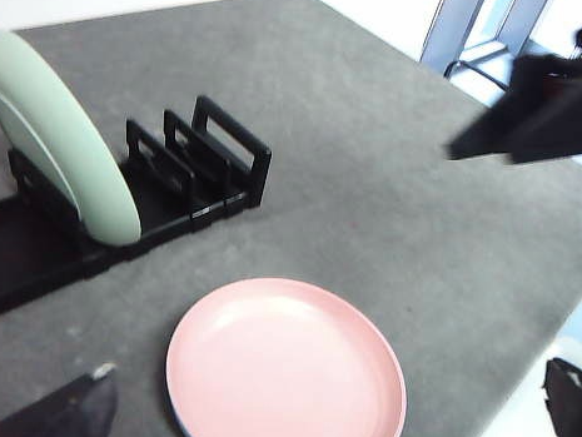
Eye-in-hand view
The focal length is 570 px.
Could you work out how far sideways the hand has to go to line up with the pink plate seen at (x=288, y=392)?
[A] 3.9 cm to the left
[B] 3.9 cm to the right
A
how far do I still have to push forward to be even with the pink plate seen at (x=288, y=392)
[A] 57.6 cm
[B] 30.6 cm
B
